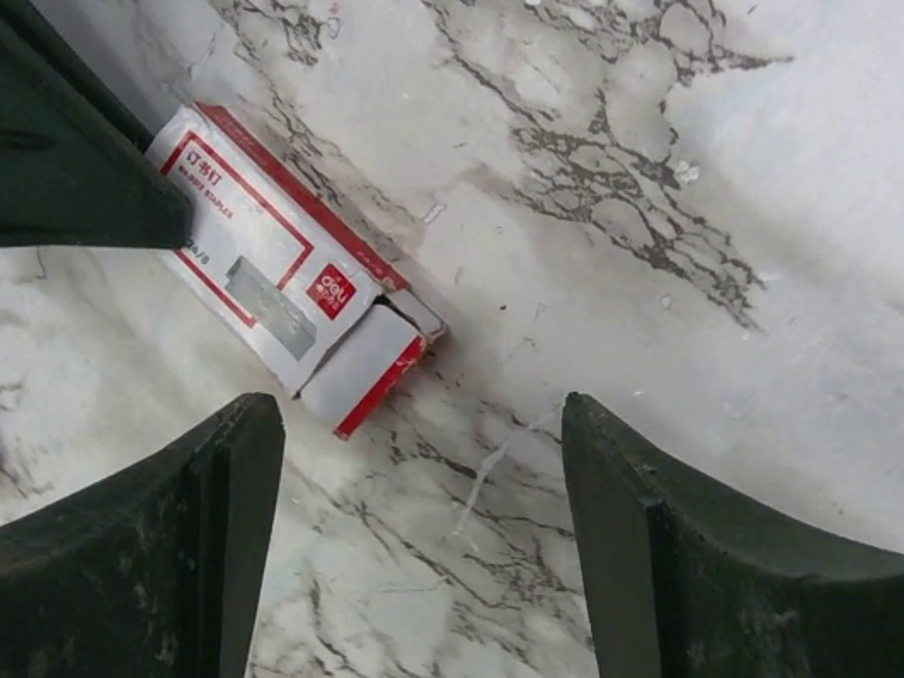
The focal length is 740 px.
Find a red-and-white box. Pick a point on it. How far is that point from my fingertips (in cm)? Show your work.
Where the fingertips would meet: pixel (419, 408), depth ≈ 14.9 cm
Red-and-white box: pixel (307, 293), depth ≈ 17.6 cm
Ahead = object depth - fingertip depth = 17.6 - 14.9 = 2.7 cm
Right of the fingertips ≈ -2.8 cm
Down from the fingertips ≈ -2.4 cm
Straight-line distance = √(ahead² + right² + down²) = √(2.7² + (-2.8)² + (-2.4)²) = 4.6 cm
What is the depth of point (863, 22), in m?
0.152
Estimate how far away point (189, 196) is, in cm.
18.1
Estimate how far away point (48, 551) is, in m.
0.072
